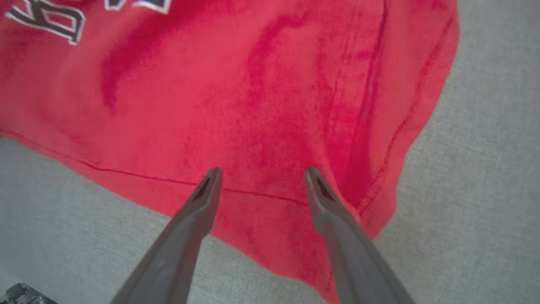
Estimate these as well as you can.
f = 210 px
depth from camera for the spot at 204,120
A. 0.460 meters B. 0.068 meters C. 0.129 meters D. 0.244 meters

C.

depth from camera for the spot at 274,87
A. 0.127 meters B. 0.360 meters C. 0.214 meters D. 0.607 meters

A.

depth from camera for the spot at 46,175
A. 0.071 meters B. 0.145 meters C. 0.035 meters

B.

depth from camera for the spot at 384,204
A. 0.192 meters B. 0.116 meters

B.

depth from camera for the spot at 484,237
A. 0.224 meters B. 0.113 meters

B.

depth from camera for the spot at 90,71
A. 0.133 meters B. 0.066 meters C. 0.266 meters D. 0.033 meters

A.

